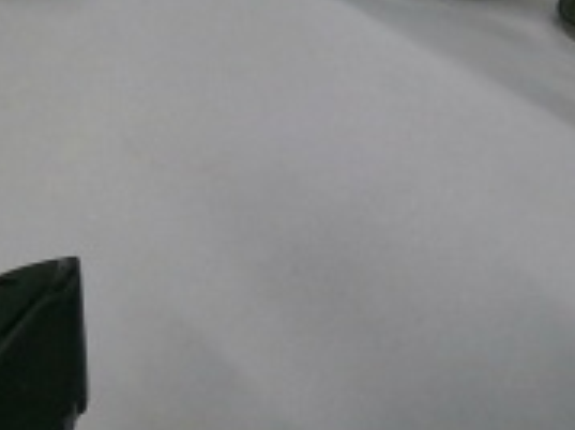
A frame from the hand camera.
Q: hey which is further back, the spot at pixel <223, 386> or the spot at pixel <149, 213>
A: The spot at pixel <149, 213>
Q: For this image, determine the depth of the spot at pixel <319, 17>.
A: Approximately 21.4 cm
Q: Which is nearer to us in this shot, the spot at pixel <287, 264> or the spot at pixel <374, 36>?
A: The spot at pixel <287, 264>
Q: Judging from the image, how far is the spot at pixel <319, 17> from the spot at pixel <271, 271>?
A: Approximately 9.4 cm
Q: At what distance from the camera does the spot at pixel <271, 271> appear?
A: Approximately 15.6 cm
